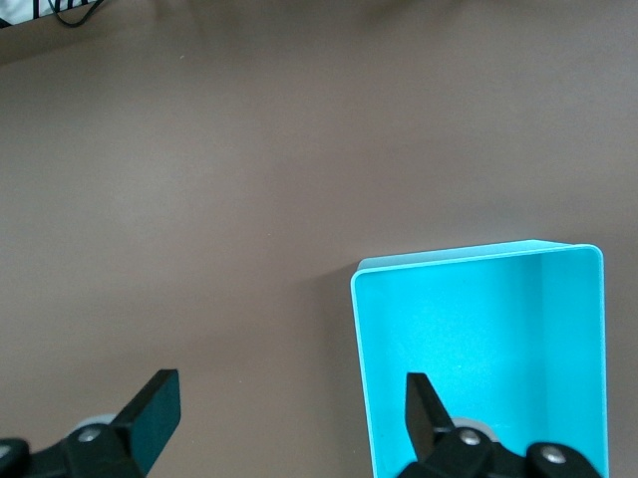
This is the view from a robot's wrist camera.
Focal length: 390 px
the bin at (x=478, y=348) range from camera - 475 mm.
